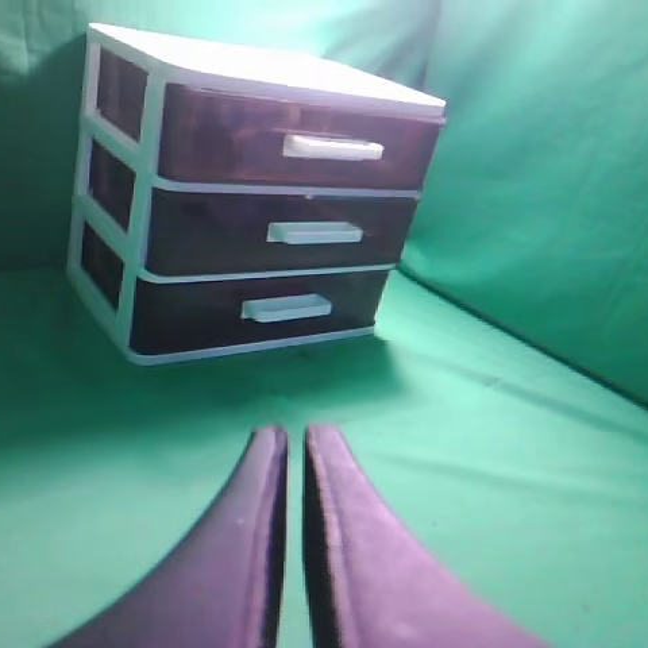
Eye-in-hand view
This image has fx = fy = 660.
How far does the camera sit from the drawer, in cm? Roughly is fine. Tell me briefly.
Roughly 64 cm.
the drawer, width
Give it in cm. Roughly is fine. Tell me briefly.
Just about 8 cm.
